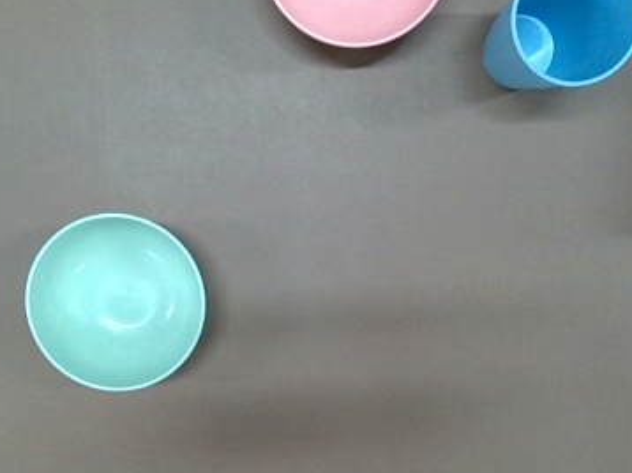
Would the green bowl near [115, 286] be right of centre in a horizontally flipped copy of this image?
Yes

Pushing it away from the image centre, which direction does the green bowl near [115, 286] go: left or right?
Left

